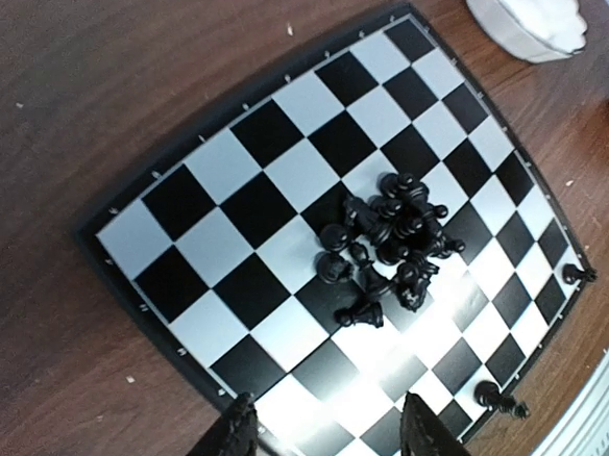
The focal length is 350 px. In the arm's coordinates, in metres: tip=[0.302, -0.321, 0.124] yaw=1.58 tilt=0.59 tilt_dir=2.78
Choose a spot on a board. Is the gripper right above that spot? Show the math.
Board: pixel (202, 242)
Spot straight below the gripper: (288, 344)
Gap right in the image ≈ -0.047 m
Gap up in the image ≈ 0.055 m
Image right, in the arm's axes = (cos(yaw), sin(yaw)) = (cos(1.58), sin(1.58)) = (-0.009, 1.000)
Image up, in the arm's axes = (-sin(yaw), cos(yaw)) = (-1.000, -0.009)
Move = gap right * image right + gap up * image up = -0.047 * (-0.009, 1.000) + 0.055 * (-1.000, -0.009) = (-0.055, -0.047) m
Goal = tip + move = (0.302, -0.321) + (-0.055, -0.047) = (0.247, -0.368) m
Length of the move = sqrt((-0.055)^2 + (-0.047)^2) = 0.072 m
Lined up (within 0.02 m)? 0.072 >= 0.02, so no
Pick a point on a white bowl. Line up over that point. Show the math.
White bowl: pixel (524, 7)
Spot straight below the gripper: (288, 344)
Gap right in the image ≈ 0.225 m
Gap up in the image ≈ 0.300 m
Image right, in the arm's axes = (cos(yaw), sin(yaw)) = (cos(1.58), sin(1.58)) = (-0.009, 1.000)
Image up, in the arm's axes = (-sin(yaw), cos(yaw)) = (-1.000, -0.009)
Move = gap right * image right + gap up * image up = 0.225 * (-0.009, 1.000) + 0.300 * (-1.000, -0.009) = (-0.302, 0.222) m
Goal = tip + move = (0.302, -0.321) + (-0.302, 0.222) = (0.000, -0.099) m
Length of the move = sqrt((-0.302)^2 + 0.222^2) = 0.375 m
Lined up already (within 0.02 m)? 0.375 >= 0.02, so no
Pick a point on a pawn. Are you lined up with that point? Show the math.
Pawn: pixel (573, 275)
Spot straight below the gripper: (288, 344)
Gap right in the image ≈ 0.229 m
Gap up in the image ≈ 0.035 m
Image right, in the arm's axes = (cos(yaw), sin(yaw)) = (cos(1.58), sin(1.58)) = (-0.009, 1.000)
Image up, in the arm's axes = (-sin(yaw), cos(yaw)) = (-1.000, -0.009)
Move = gap right * image right + gap up * image up = 0.229 * (-0.009, 1.000) + 0.035 * (-1.000, -0.009) = (-0.037, 0.229) m
Goal = tip + move = (0.302, -0.321) + (-0.037, 0.229) = (0.265, -0.092) m
Length of the move = sqrt((-0.037)^2 + 0.229^2) = 0.232 m
Lined up (within 0.02 m)? 0.232 >= 0.02, so no
